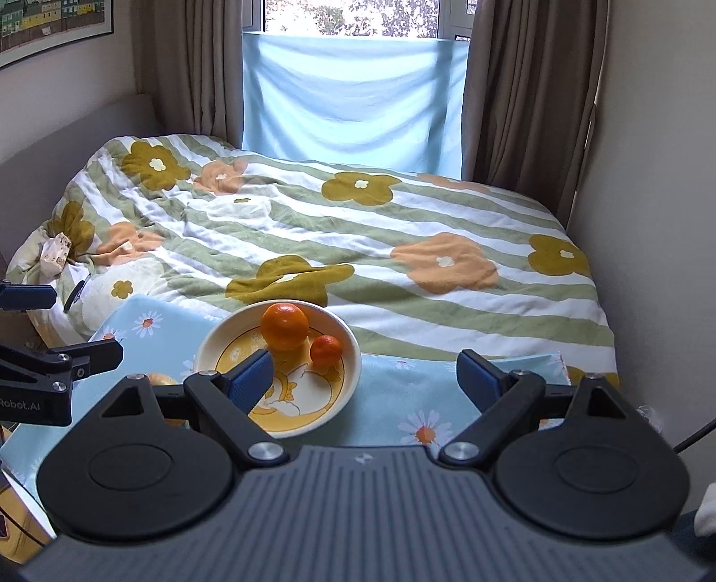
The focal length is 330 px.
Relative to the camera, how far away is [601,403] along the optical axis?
0.071 m

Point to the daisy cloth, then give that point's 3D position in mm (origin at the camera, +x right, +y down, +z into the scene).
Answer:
[403,403], at (48, 148, 368)

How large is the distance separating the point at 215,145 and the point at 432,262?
1221 millimetres

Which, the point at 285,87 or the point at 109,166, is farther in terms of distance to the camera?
the point at 285,87

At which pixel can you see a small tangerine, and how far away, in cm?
(326,348), 38.1 cm

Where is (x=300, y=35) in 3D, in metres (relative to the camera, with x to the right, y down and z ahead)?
(-0.295, -1.135, 1.254)

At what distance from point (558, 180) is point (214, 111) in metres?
1.675

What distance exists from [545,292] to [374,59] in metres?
1.217

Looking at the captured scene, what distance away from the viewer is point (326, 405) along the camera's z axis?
35.3cm

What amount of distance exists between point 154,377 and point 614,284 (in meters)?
1.204

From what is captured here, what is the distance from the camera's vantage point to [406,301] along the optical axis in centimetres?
75.8

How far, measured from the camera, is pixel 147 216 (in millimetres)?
1003

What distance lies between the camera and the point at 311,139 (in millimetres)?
1567

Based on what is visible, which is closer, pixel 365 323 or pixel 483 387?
pixel 483 387

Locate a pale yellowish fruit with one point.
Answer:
(162, 378)

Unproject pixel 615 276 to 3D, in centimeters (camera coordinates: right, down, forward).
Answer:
(83.3, 0.1, 86.7)

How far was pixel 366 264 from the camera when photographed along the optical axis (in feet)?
2.783

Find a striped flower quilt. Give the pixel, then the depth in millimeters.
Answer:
(358, 233), 967 millimeters

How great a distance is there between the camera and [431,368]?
413 mm

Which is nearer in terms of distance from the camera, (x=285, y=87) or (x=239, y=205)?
(x=239, y=205)

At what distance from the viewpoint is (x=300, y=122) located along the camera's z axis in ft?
5.006
